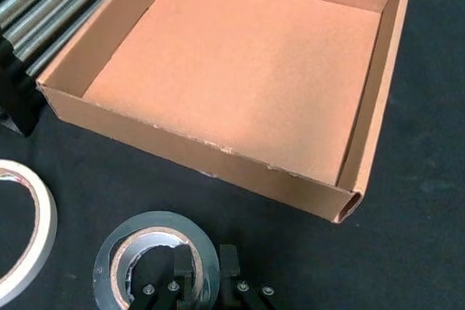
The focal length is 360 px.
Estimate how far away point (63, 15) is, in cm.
24.9
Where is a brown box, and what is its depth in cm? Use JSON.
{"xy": [238, 55], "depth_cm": 28.0}
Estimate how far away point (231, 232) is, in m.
0.205
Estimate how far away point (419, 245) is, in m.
0.194
